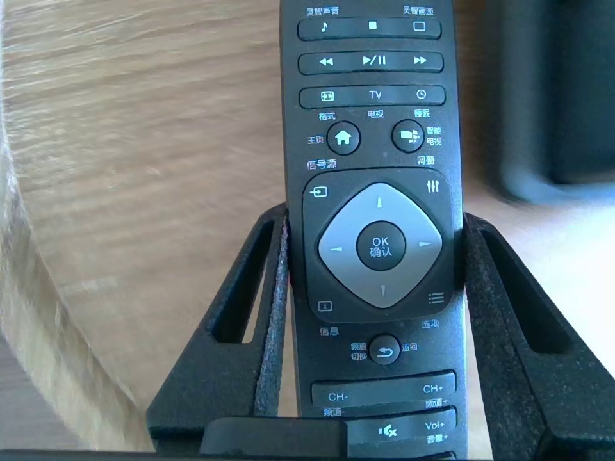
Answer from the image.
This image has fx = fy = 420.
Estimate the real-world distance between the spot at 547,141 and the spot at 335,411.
approx 10.9cm
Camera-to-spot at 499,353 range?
About 8.3cm.
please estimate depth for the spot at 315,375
The camera is 11.4cm from the spot at 315,375.
